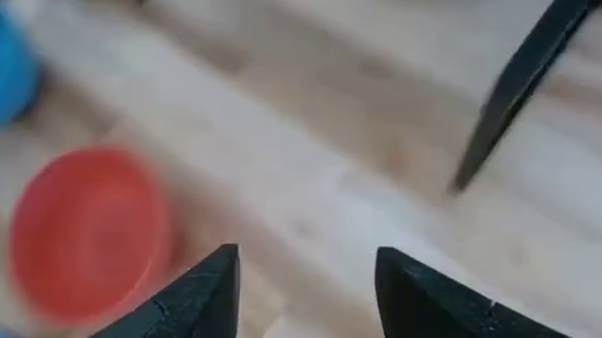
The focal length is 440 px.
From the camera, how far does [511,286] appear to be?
1.127 feet

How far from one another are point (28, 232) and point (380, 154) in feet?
1.068

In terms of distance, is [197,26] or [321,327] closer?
[321,327]

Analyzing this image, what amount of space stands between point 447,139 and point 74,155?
13.05 inches

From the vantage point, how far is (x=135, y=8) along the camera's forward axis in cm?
51.3

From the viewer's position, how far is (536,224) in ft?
1.161

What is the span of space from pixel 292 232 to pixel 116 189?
17.7cm

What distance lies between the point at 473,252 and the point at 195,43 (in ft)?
1.150

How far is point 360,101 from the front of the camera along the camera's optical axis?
41.7 cm

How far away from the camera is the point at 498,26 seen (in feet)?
1.353

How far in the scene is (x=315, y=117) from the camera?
421 millimetres

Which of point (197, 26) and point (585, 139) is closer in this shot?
point (585, 139)

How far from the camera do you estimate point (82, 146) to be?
46.7 cm

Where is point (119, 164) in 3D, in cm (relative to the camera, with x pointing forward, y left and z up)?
(37.9, 16.3, 0.4)

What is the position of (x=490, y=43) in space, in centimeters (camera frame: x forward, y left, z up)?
(40.8, -17.2, 11.4)

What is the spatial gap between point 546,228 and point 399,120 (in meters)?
0.148

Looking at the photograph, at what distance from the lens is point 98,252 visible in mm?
407

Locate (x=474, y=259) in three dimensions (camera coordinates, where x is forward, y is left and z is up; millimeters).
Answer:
(355, -140, -73)

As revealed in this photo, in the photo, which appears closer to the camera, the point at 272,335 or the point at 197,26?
the point at 272,335

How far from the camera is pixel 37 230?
14.89 inches

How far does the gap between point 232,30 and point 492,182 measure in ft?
0.993
